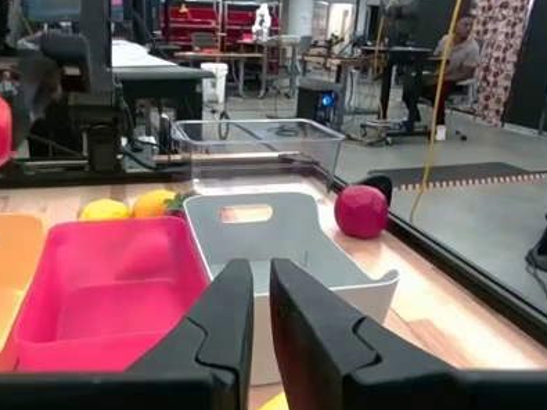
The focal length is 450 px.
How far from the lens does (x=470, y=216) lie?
10.256 feet

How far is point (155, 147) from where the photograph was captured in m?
0.836

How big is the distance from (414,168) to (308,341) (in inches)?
158.19

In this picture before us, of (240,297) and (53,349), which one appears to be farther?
(53,349)

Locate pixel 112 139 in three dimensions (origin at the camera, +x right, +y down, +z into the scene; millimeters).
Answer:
(-256, -105, 689)

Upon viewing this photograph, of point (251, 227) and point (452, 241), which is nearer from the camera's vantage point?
point (251, 227)

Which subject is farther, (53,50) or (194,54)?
(194,54)

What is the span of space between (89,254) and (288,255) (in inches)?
8.17

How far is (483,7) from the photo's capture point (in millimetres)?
5933

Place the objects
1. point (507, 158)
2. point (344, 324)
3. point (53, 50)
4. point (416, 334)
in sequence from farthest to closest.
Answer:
1. point (507, 158)
2. point (416, 334)
3. point (53, 50)
4. point (344, 324)

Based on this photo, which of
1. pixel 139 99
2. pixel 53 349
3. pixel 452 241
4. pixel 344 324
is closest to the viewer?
pixel 344 324

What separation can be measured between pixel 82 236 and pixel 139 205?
5.84 inches

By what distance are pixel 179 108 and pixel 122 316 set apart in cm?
93.2

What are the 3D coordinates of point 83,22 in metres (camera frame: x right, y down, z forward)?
(-0.280, -0.270, 0.633)

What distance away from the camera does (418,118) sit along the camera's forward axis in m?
4.974

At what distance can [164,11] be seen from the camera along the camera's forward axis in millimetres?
4390

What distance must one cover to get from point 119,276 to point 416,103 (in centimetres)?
482.0

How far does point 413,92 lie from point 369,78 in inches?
22.33

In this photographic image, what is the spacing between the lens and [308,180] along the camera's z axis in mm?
796

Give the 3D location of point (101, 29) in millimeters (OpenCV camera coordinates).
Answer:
(-255, -260, 639)

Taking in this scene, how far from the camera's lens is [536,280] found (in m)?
2.360

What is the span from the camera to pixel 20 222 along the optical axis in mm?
373

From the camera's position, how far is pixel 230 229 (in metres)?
0.466
